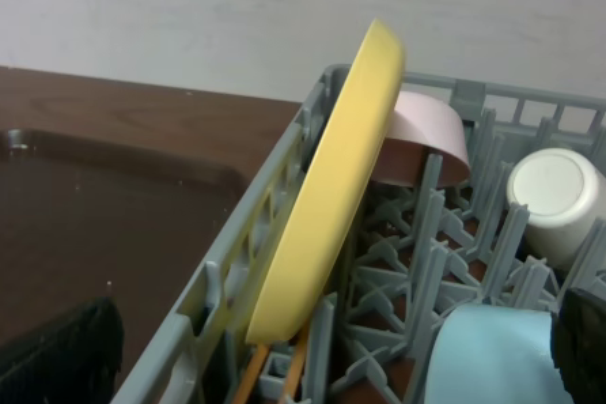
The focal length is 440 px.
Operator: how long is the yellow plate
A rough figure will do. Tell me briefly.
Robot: Somewhere around 6 inches.
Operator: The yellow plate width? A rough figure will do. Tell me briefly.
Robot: About 1 inch across.
